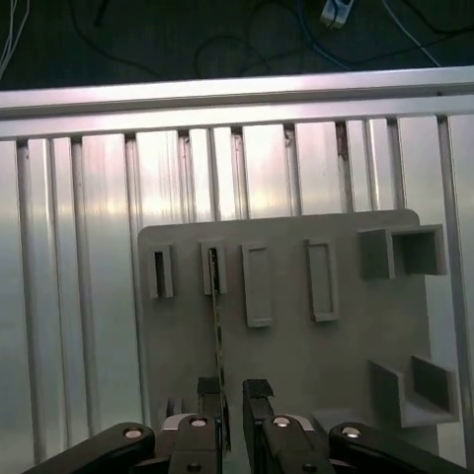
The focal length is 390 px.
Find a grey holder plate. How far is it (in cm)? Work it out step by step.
Position in the image: (336, 366)
Edges: (146, 346), (427, 328)
Size in pixels = sqrt((427 - 146)^2 + (346 - 328)^2) = 282 px
Physical size ≈ 20.4 cm
Distance = focal length * physical size / size in pixels = 390 * 20.4 / 282 = 28.2 cm
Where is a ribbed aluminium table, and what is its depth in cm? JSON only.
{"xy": [11, 297], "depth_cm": 28.2}
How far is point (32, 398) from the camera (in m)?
0.280
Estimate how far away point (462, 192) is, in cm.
29.6
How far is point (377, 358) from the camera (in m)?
0.280
